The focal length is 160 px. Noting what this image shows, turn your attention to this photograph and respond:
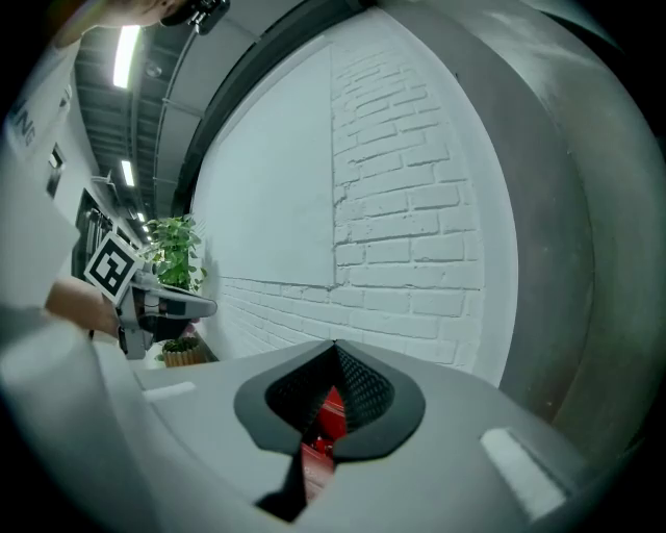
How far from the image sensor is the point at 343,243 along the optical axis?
45.0cm

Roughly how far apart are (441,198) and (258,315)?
0.85 meters

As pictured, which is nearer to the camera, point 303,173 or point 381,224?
point 381,224

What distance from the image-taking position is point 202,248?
1450mm

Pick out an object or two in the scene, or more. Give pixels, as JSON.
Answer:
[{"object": "box", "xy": [330, 411]}]

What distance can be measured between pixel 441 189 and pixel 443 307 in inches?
10.52

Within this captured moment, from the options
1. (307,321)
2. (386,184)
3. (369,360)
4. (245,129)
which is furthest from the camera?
(245,129)

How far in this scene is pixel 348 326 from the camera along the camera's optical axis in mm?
441

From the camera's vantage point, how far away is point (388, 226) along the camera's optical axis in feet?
1.23

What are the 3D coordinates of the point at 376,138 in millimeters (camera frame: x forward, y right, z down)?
(384, 125, -374)

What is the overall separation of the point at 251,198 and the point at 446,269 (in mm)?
921

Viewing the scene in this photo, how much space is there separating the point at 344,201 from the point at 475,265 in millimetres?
372

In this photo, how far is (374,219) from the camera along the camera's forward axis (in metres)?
0.40

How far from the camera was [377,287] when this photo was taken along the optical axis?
15.49 inches

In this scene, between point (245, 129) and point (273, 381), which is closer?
point (273, 381)

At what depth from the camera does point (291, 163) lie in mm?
583

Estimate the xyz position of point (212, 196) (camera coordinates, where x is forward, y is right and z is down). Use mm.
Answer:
(1306, -1245, -710)

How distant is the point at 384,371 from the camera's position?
0.07 m
